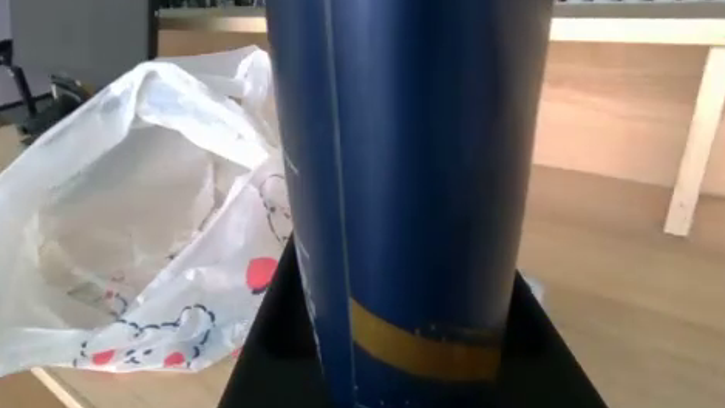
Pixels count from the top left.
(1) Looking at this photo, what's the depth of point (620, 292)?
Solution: Estimated at 35.7 cm.
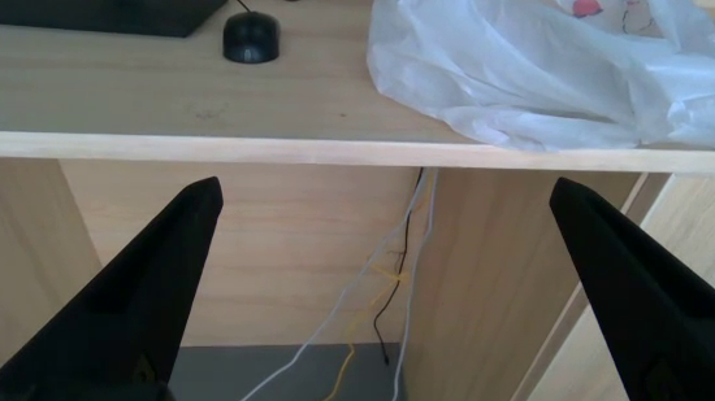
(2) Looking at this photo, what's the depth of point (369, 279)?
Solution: Estimated at 103.3 cm.
